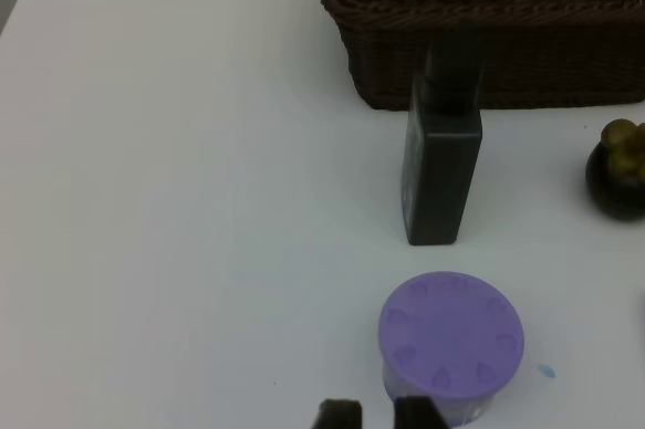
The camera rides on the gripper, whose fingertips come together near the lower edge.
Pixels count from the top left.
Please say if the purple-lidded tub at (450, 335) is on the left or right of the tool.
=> Right.
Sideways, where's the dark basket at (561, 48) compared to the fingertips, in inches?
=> 5.4 in to the right.
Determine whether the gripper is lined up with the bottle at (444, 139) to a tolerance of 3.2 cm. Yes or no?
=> No.
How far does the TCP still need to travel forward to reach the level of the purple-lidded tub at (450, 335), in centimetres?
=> 20.4 cm.
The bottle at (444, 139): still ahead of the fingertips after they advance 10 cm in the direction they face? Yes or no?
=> Yes.
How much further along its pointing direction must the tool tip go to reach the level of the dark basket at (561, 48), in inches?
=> 15.0 in.
